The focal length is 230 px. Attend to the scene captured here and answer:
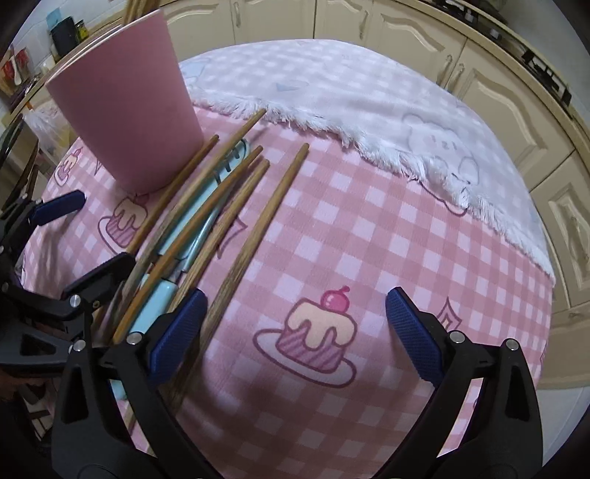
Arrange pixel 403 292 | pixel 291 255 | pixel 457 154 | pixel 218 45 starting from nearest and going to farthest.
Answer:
pixel 403 292, pixel 291 255, pixel 457 154, pixel 218 45

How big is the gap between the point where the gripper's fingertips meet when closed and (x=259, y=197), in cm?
6.0

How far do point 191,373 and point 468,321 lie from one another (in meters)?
0.166

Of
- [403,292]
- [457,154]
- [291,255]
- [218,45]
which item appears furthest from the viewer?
[218,45]

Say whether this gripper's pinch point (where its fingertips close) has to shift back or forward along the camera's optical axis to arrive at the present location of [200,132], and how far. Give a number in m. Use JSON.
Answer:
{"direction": "forward", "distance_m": 0.022}

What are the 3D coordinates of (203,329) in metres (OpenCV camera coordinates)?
(-0.049, 0.053, 0.102)

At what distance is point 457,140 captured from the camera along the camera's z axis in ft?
0.531

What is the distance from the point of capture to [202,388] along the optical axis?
0.090 meters

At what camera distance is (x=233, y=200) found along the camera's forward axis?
0.131 meters

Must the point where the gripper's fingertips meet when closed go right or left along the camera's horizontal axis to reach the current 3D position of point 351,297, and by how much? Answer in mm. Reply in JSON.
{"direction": "right", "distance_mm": 27}

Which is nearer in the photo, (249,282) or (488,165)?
(249,282)

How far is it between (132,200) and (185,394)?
0.438 ft

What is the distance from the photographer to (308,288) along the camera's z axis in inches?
4.52

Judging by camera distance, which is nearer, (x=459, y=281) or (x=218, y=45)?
(x=459, y=281)

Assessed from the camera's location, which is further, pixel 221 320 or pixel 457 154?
pixel 457 154

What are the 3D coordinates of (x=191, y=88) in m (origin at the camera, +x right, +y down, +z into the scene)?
(-0.108, -0.141, 0.183)

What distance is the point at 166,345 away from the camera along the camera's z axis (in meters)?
0.067

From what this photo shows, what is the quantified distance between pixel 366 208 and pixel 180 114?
5.13 inches

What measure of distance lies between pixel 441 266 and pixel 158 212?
0.184m

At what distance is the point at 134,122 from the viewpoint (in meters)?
0.089

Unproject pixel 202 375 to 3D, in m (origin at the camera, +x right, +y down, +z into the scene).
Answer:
(-0.050, 0.078, 0.093)

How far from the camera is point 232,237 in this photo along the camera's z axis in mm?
125

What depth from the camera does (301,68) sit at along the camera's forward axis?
0.650 feet

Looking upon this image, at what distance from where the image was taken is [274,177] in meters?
0.142

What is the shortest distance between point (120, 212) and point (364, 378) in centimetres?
19.1

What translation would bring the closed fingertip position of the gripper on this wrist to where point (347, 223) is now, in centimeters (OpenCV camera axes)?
(2.8, -3.8, 0.1)

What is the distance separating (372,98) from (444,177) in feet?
0.323
